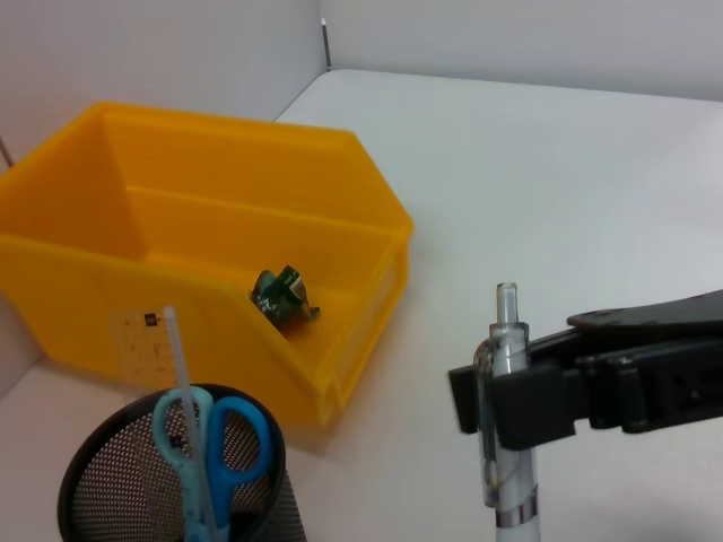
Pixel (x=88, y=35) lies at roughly 43.4 cm from the camera.
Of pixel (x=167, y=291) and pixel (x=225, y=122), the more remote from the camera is pixel (x=225, y=122).
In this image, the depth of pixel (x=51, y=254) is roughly 33.9 cm.
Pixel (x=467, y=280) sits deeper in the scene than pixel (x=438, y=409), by 7.7 cm.
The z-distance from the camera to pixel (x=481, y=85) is 66.6 cm.
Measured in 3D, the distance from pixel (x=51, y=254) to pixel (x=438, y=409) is 21.9 cm.
